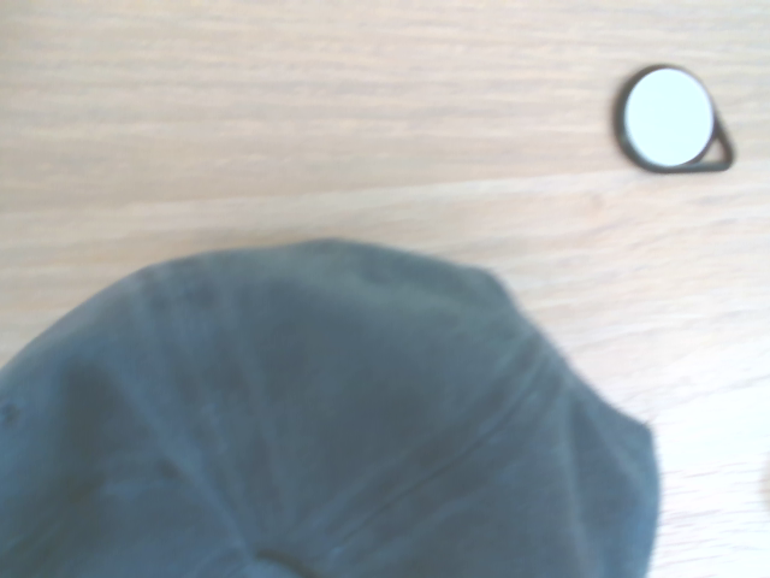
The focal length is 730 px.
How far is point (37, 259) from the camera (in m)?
0.196
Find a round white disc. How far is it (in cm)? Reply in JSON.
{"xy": [669, 111], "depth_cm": 23.2}
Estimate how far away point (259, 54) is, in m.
0.208
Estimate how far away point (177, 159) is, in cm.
20.3
